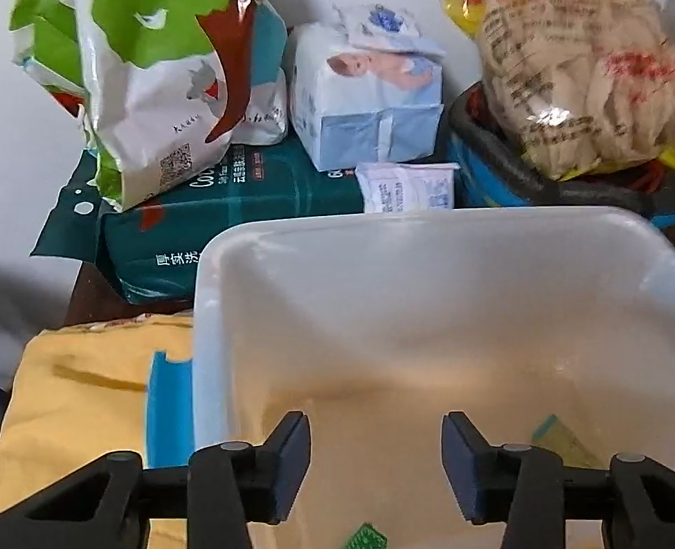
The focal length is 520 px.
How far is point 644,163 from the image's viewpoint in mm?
437

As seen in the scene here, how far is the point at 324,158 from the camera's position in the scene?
0.40 metres

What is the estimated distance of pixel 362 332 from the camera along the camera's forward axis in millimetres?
319

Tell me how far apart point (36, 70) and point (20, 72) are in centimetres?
14.6

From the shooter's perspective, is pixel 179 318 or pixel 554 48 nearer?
pixel 179 318

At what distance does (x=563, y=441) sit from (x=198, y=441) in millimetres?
259

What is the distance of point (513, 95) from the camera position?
1.365 feet

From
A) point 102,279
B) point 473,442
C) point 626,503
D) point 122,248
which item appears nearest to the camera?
point 626,503

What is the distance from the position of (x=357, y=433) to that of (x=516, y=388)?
125mm

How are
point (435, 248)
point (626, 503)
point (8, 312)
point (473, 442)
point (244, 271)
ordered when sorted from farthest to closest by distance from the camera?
point (8, 312) > point (435, 248) > point (244, 271) > point (473, 442) > point (626, 503)

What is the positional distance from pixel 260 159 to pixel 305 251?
7.24 inches

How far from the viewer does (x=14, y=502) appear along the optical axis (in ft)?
0.88

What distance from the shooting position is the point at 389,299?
305 millimetres

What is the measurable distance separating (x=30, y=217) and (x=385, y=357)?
0.51m

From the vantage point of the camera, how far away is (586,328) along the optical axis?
0.35 metres

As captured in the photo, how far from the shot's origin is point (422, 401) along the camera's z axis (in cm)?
34.9

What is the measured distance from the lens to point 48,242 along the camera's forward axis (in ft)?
1.29

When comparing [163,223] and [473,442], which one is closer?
[473,442]

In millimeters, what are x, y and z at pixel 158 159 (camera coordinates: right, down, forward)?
(-127, -82, 344)

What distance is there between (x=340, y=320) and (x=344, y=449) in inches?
3.40

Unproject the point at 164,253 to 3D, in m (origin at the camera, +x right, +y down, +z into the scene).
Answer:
(-0.140, -0.018, 0.402)

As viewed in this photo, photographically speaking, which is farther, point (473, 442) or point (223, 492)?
point (473, 442)

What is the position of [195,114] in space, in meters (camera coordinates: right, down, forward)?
(-0.107, -0.120, 0.364)
